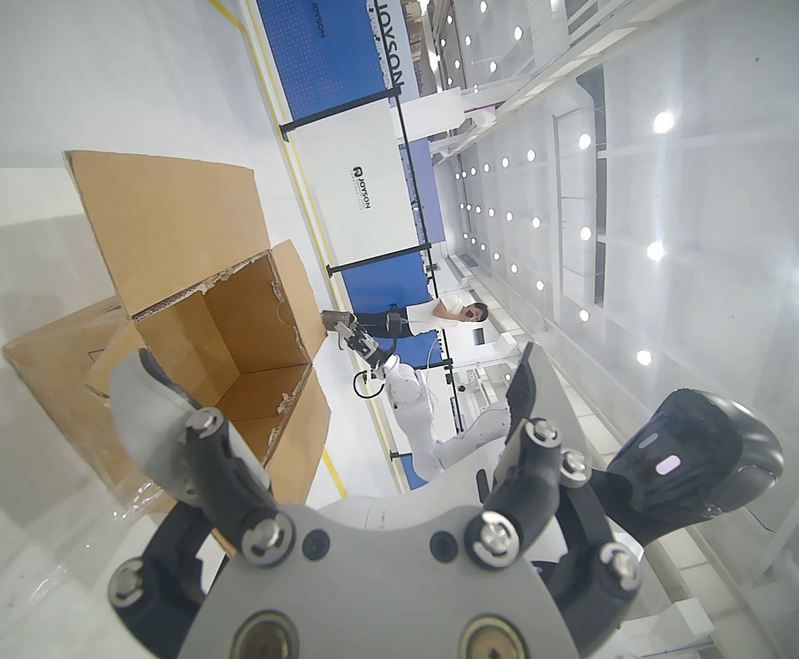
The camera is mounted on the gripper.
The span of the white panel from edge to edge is 3.0 feet.
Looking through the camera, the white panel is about 9.4 feet away.
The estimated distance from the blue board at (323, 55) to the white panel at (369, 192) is 3.8 feet.
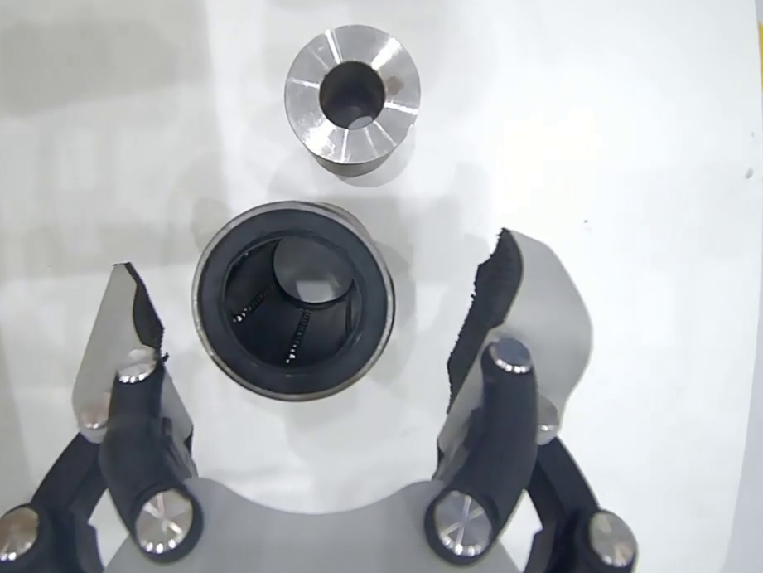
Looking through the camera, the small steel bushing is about 0.4 feet away.
